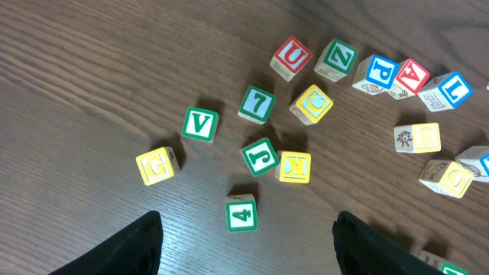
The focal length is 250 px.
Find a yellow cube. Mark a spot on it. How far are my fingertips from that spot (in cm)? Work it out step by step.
Where the fingertips would meet: pixel (243, 225), depth ≈ 9.5 cm
Yellow cube: pixel (293, 170), depth ≈ 25.0 cm
Forward = object depth - fingertip depth = 25.0 - 9.5 = 15.5 cm
Right of the fingertips ≈ 4.8 cm
Down from the fingertips ≈ -0.1 cm
Distance = √(forward² + right² + down²) = √(15.5² + 4.8² + (-0.1)²) = 16.2 cm
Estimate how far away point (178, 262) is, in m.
0.270
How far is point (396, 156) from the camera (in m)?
0.288
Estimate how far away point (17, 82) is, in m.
0.265
